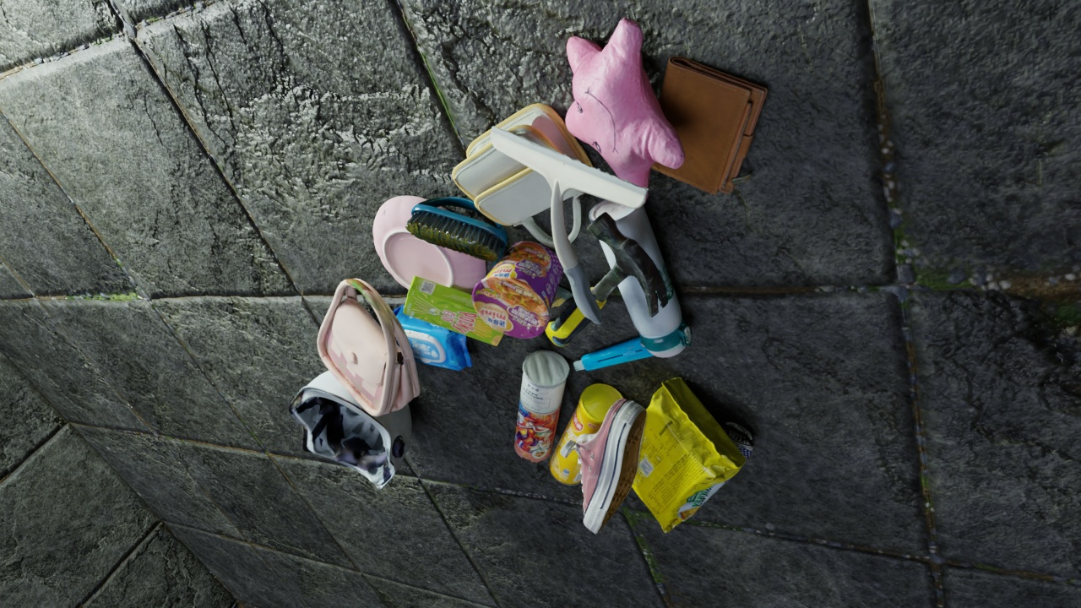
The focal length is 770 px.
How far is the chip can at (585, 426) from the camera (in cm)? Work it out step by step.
Edges: (608, 384), (559, 482)
Physical size parallel to the image plane ≈ 17.5 cm
Size in the image = √((608 − 559)² + (482 − 384)²) = 110 px
Depth = focal length × physical size / size in the image = 770 × 17.5 / 110 = 122.5 cm
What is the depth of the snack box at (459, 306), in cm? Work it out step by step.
Edges: (405, 299), (503, 334)
Physical size parallel to the image plane ≈ 15.6 cm
Size in the image = √((503 − 405)² + (334 − 299)²) = 104 px
Depth = focal length × physical size / size in the image = 770 × 15.6 / 104 = 115.5 cm
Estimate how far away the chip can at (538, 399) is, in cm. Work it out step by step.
Edges: (549, 350), (526, 459)
Physical size parallel to the image plane ≈ 18.0 cm
Size in the image = √((549 − 526)² + (459 − 350)²) = 111 px
Depth = focal length × physical size / size in the image = 770 × 18.0 / 111 = 124.9 cm
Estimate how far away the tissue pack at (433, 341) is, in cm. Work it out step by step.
Edges: (395, 309), (471, 366)
Physical size parallel to the image plane ≈ 15.6 cm
Size in the image = √((471 − 395)² + (366 − 309)²) = 95 px
Depth = focal length × physical size / size in the image = 770 × 15.6 / 95 = 126.4 cm
